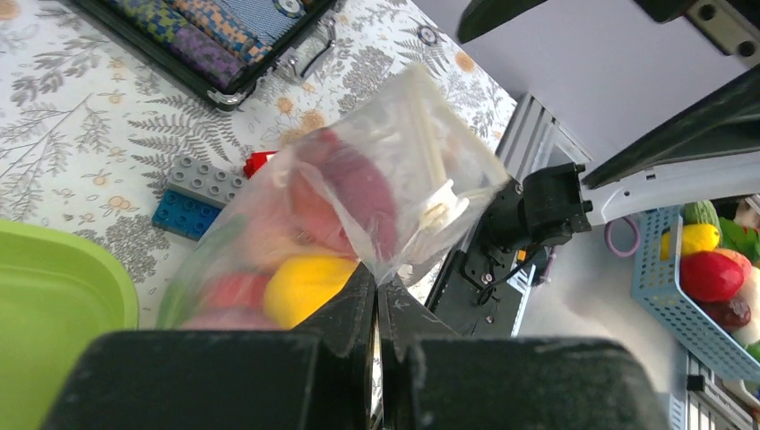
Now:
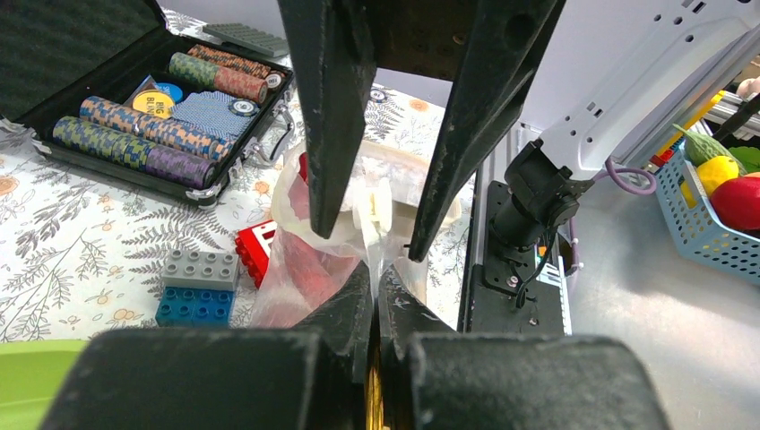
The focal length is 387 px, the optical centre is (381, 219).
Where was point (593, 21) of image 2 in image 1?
[673, 49]
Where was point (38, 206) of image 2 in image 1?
[40, 48]
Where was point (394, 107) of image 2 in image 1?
[440, 55]
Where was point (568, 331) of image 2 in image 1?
[514, 336]
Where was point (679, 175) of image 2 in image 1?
[667, 225]
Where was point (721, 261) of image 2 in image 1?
[660, 312]
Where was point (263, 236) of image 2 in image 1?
[276, 167]
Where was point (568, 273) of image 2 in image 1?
[535, 283]
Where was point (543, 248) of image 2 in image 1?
[523, 253]
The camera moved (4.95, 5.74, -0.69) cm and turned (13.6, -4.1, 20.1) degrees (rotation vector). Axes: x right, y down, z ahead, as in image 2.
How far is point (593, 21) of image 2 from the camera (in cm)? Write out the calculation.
Same point in image 1: (673, 49)
Lens distortion: small
Without the rotation = (673, 49) rotated by (-13.6, 4.1, -20.1) degrees = (627, 56)
Shift in y = 56 − 21 = 35 px
Pixels from centre = 56 − 219 = -163 px
Depth = (focal length × move down − pixels from centre × move ahead) / shift = (387 × 5.74 − (-163) × (-0.69)) / 35 = (2221.38 − 112.47) / 35 = 2108.91 / 35 = 60.3 cm
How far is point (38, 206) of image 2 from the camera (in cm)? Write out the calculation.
Same point in image 1: (40, 48)
Lens distortion: small
Without the rotation = (40, 48) rotated by (-13.6, 4.1, -20.1) degrees = (78, 262)
Shift in y = 262 − 206 = 56 px
Pixels from centre = 262 − 219 = 43 px
Depth = (focal length × move down − pixels from centre × move ahead) / shift = (387 × 5.74 − 43 × (-0.69)) / 56 = (2221.38 − (-29.67)) / 56 = 2251.05 / 56 = 40.2 cm
